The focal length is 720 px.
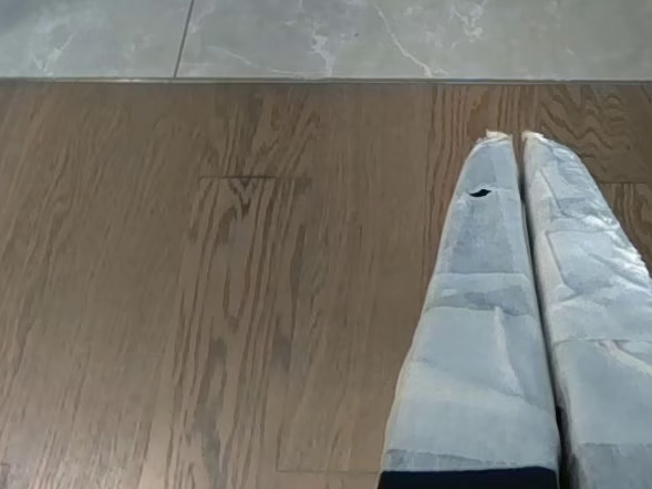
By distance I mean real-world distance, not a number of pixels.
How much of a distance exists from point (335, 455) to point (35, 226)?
42.3 centimetres

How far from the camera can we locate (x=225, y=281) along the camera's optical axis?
2.585 ft

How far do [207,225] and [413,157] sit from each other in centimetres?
23.8

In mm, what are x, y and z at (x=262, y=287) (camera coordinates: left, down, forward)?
(62, 44, 778)

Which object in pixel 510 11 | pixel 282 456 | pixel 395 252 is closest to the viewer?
pixel 282 456

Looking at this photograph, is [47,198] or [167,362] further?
[47,198]

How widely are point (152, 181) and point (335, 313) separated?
26.9 cm

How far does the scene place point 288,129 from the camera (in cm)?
85.0

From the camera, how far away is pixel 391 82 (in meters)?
0.853

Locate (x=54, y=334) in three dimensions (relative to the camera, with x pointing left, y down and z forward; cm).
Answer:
(27.1, 9.1, 80.0)

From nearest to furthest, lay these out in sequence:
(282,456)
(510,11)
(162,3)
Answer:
(282,456) < (510,11) < (162,3)

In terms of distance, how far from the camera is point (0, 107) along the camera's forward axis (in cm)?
93.1

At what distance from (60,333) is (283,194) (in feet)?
0.875

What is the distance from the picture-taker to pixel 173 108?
0.887 meters

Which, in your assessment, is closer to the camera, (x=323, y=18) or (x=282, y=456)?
(x=282, y=456)

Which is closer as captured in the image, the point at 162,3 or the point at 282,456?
the point at 282,456

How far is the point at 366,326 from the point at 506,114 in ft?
0.965

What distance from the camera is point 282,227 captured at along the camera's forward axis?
0.802 m

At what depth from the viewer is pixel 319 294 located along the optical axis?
764 mm

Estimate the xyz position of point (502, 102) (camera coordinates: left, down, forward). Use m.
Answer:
(-0.207, -0.167, 0.815)

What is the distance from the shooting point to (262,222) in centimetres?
80.7

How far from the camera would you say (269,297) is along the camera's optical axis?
30.40 inches

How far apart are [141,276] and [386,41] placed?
1.299ft
